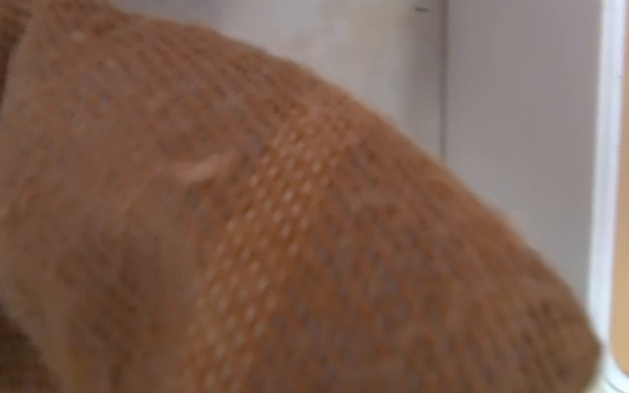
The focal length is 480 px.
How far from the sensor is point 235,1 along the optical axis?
13.5cm

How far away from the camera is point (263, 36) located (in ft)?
0.46

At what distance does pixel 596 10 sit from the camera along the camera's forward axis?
109 mm

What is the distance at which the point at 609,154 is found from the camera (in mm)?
115

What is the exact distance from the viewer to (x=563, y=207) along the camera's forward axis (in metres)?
0.12

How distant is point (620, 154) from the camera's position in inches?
4.56

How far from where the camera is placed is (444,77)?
0.16 meters

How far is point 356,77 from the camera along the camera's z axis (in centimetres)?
15.2
